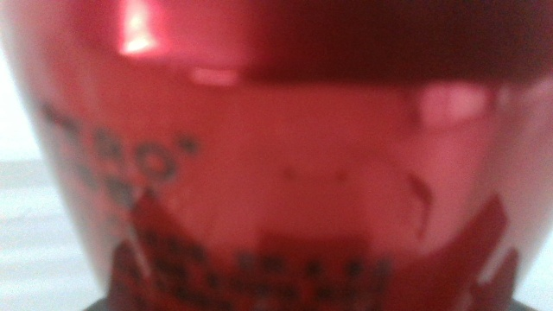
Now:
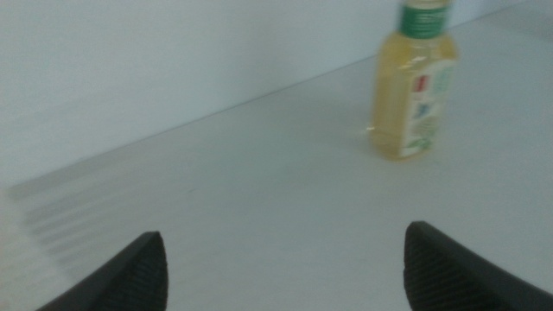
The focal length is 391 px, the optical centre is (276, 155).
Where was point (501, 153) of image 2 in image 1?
out of view
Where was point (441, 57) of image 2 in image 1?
out of view
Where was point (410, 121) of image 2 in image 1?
out of view
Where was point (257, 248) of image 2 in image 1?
out of view
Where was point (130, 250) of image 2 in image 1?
on the gripper
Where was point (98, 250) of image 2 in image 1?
out of view
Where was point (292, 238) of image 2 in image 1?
out of view
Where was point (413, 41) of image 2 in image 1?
out of view
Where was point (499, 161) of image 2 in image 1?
out of view
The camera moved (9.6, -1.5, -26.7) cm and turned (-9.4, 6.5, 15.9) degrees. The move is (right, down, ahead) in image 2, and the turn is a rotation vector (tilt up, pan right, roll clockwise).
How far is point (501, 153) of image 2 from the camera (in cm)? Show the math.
In image 1: out of view, so can't triangulate
Depth by eye ≈ 44.4 cm
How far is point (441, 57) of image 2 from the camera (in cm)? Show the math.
In image 1: out of view, so can't triangulate
Depth by eye ≈ 34.5 cm
